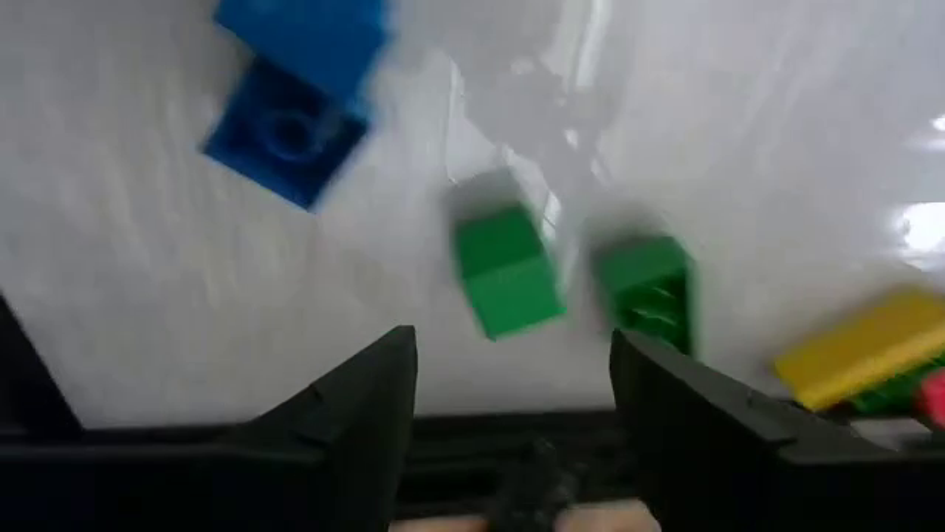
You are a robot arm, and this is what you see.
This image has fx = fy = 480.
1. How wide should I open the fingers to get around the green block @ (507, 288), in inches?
1.1 in
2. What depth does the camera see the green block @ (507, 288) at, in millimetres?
152 mm
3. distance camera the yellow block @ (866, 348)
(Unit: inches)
8.9 in
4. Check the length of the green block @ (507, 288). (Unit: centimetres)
4.4 cm
